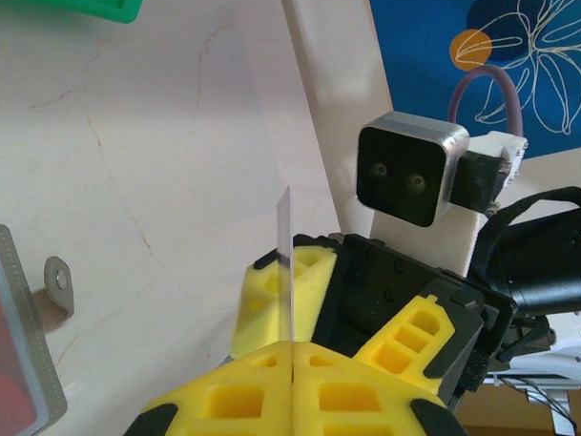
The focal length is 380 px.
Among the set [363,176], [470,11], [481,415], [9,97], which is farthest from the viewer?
[481,415]

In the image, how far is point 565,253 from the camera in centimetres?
19.8

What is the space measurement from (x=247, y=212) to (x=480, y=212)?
0.886 ft

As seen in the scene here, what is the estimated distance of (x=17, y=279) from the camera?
0.599 ft

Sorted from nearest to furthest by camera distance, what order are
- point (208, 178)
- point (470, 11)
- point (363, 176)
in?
1. point (363, 176)
2. point (208, 178)
3. point (470, 11)

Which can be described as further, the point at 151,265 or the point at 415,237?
the point at 151,265

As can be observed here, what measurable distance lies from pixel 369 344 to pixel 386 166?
7.9 cm

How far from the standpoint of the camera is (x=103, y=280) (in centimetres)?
23.1

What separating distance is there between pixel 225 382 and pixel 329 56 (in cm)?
68.6

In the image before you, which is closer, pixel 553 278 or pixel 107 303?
pixel 553 278

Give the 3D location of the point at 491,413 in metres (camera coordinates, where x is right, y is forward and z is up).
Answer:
(0.514, 0.947, -0.500)

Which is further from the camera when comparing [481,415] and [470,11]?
[481,415]

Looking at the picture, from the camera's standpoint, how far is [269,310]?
0.139 meters

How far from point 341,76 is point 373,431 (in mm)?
685

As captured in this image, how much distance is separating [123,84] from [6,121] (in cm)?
9.6

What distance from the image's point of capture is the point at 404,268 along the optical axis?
6.87 inches

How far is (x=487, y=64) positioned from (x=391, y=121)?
54.2 centimetres

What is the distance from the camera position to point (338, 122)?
2.290ft

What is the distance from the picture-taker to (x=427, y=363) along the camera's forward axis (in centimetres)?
12.0

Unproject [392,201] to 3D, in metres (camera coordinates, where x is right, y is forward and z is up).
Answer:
(0.047, 0.173, 0.007)

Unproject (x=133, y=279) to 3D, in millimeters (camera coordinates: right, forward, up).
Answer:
(-106, 251, -41)

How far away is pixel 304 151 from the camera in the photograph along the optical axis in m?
0.580

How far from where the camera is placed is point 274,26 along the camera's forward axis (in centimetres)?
55.7
